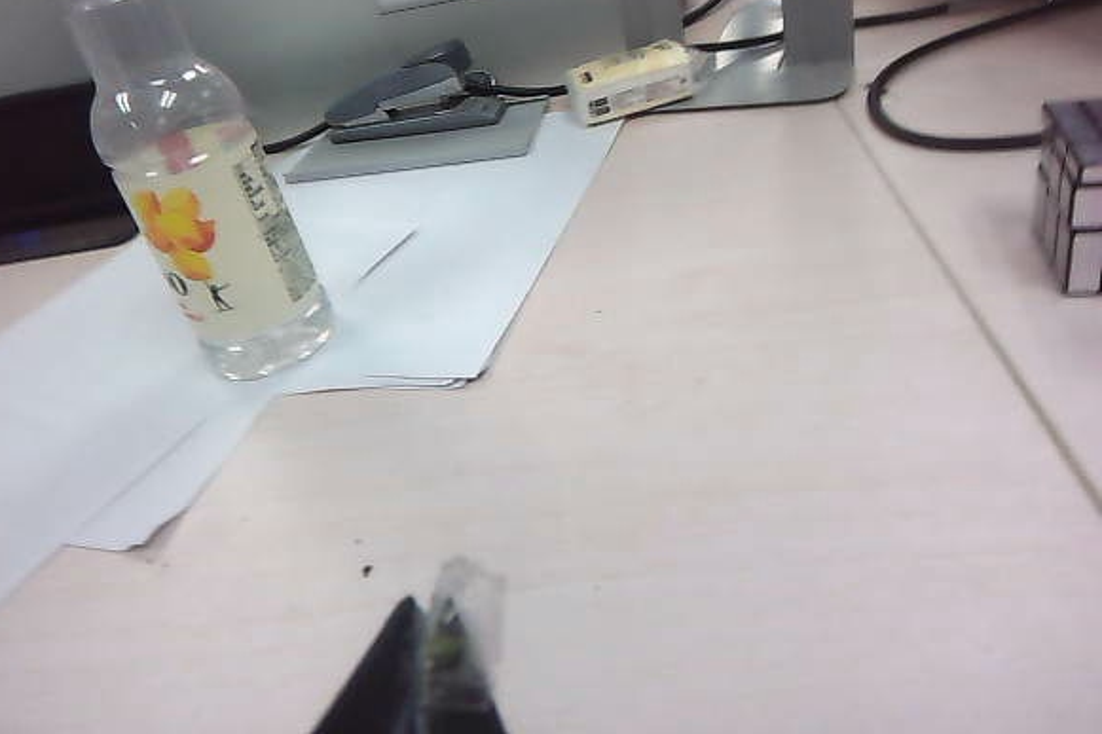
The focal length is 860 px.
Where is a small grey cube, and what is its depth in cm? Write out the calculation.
Location: (1074, 194)
Edge pixels: (1067, 99), (1067, 294)
Size in pixels = 294 - 99 = 195 px
Actual size: about 7.7 cm
Depth = focal length * actual size / size in pixels = 860 * 7.7 / 195 = 34.0 cm
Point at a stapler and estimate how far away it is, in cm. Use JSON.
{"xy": [422, 99], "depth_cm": 63.0}
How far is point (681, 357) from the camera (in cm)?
35.4
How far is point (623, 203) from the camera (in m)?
0.48
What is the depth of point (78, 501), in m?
0.37
